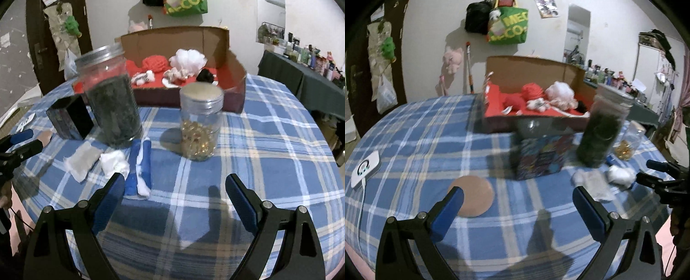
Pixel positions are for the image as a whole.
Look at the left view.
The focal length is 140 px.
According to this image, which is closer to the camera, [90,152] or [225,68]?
[90,152]

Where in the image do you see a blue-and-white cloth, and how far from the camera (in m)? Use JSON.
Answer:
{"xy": [141, 167], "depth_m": 0.140}

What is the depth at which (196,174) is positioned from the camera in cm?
14.5

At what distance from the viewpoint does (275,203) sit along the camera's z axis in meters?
0.103

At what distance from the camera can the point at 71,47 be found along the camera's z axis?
0.872 meters

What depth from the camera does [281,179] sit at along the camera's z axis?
11.9 centimetres

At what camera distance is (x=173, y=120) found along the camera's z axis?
21.1 cm

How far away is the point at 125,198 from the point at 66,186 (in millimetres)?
91

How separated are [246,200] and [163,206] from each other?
0.077 m

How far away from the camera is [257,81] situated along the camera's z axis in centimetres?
32.5

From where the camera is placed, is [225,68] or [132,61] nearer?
[225,68]

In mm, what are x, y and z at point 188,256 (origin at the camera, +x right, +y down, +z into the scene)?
(13, 96, 86)

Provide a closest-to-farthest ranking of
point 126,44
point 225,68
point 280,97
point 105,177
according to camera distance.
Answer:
1. point 105,177
2. point 280,97
3. point 225,68
4. point 126,44

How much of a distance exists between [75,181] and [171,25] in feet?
4.394

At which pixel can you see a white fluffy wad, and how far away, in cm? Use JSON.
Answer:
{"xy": [113, 164], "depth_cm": 13.8}

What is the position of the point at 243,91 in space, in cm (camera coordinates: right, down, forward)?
(10.5, -7.1, 18.1)

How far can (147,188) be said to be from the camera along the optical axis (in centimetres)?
12.4

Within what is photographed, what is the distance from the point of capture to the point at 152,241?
0.319 ft

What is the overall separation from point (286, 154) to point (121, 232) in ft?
0.699
